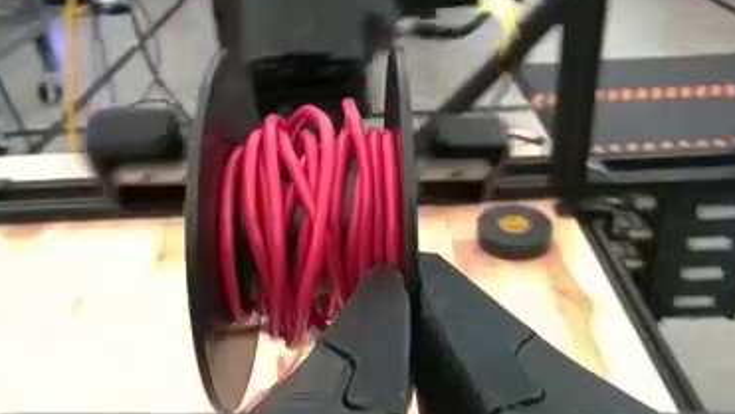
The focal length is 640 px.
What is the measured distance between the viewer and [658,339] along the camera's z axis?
22.03 inches

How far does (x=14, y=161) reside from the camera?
919 mm

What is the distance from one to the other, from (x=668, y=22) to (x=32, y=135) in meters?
3.336

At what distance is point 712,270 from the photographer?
78.7 centimetres

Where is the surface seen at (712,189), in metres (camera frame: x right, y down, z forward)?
(0.390, -0.021, 0.736)

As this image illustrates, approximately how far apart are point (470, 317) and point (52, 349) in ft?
1.955

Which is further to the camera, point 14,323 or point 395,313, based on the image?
point 14,323

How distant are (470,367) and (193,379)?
517 mm

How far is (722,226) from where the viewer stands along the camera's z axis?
758 millimetres

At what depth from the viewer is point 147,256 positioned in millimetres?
703

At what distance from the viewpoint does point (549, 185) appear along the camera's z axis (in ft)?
2.448

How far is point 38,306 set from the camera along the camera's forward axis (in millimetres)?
637

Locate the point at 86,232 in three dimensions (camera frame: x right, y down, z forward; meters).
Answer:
(-0.333, 0.030, 0.748)

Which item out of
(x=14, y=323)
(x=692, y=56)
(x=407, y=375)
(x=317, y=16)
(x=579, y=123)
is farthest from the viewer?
(x=692, y=56)

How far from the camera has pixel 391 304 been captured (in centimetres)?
8.6

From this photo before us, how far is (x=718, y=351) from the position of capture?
1523 millimetres

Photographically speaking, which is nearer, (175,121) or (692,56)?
(175,121)

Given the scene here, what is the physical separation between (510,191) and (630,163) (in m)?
0.161

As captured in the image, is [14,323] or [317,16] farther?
[14,323]

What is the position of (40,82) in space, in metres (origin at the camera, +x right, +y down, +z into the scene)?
(-1.689, -0.644, 3.222)

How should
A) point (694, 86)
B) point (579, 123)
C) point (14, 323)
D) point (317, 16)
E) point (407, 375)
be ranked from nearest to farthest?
point (407, 375), point (317, 16), point (14, 323), point (579, 123), point (694, 86)

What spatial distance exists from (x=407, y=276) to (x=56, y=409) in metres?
0.519

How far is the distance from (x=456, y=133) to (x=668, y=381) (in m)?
0.353
